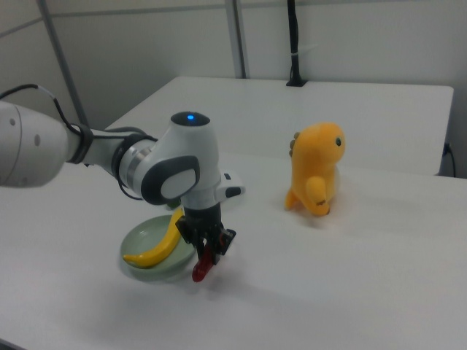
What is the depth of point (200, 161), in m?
0.78
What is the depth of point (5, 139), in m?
0.53
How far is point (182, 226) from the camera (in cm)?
94.9
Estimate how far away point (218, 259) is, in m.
0.96
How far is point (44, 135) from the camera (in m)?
0.57
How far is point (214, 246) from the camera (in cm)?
93.2
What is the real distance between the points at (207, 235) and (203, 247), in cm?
8.3
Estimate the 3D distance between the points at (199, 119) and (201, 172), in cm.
9.7
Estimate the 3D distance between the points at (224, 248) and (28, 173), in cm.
45.5
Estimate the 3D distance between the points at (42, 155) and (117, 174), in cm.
21.8
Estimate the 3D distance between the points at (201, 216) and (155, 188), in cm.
16.2
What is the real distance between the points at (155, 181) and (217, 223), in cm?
21.3
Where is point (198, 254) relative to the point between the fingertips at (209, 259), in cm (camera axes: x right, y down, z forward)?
-2.4, -1.1, -0.9
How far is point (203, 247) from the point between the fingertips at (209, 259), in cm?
3.0
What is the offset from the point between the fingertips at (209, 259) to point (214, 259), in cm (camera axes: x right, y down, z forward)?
1.3, -0.5, -2.7
